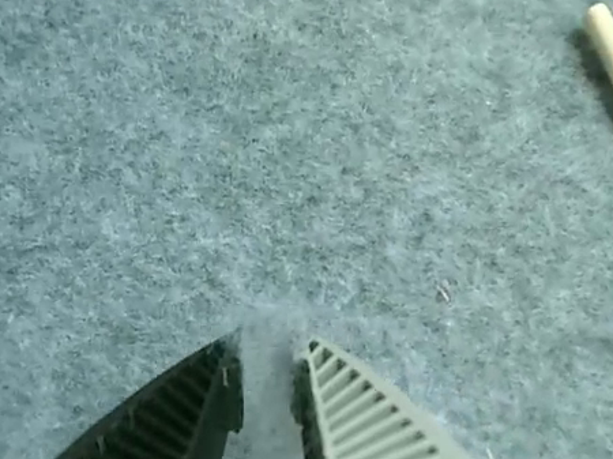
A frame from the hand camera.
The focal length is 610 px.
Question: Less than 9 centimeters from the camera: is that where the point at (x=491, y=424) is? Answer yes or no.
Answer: no

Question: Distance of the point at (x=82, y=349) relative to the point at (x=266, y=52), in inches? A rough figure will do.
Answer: 3 inches

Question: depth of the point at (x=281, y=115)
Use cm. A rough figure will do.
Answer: 16 centimeters

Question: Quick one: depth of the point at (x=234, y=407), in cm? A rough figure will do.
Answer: 13 centimeters

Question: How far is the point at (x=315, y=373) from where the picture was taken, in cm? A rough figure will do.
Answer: 12 centimeters

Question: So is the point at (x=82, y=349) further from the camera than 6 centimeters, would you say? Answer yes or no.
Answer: yes

